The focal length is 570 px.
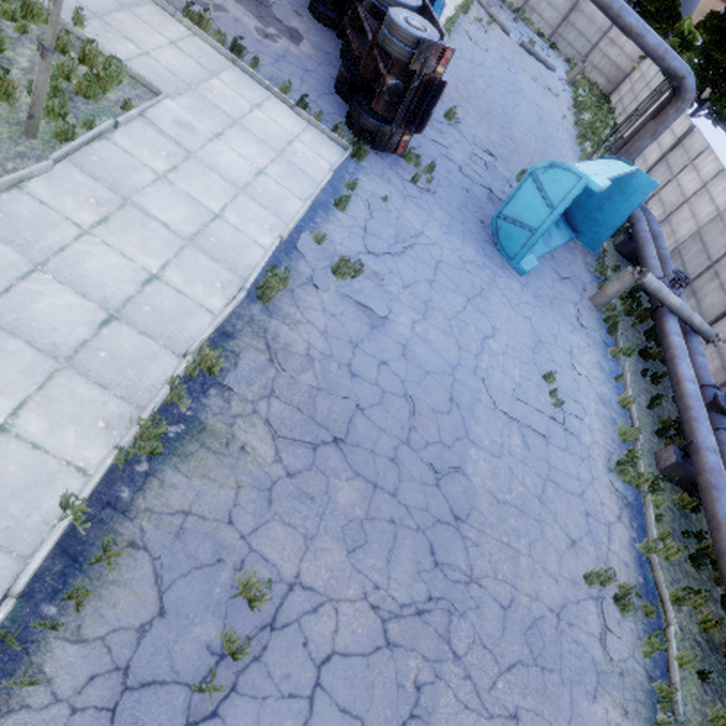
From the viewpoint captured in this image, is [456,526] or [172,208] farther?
[172,208]

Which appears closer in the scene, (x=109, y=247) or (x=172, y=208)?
(x=109, y=247)

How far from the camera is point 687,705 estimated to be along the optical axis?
343 inches

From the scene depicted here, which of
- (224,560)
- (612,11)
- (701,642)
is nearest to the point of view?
(224,560)

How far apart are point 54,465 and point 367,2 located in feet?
41.6

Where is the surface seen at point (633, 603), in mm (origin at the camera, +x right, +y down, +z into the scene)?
(4387, 3893, 8954)

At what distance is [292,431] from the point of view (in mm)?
7610

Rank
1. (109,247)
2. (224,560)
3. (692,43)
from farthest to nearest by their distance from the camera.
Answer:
(692,43)
(109,247)
(224,560)

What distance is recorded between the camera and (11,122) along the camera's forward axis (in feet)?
27.2

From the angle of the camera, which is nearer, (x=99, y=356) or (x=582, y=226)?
(x=99, y=356)

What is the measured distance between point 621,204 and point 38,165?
16.5 m

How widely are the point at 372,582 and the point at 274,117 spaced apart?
32.7 ft

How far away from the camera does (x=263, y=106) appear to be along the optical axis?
496 inches

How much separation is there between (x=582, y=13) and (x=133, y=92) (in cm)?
4140

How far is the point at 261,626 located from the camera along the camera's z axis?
593cm

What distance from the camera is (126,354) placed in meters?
7.02

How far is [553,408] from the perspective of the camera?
1186 cm

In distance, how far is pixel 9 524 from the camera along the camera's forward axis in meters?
5.28

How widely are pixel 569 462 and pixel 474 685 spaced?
531 cm

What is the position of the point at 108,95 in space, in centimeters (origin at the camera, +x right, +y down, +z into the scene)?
(-421, -442, 983)

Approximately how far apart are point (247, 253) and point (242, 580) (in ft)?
17.3

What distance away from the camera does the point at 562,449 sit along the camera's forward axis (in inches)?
438

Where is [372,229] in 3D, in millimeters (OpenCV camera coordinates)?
(228, -2746, 11971)
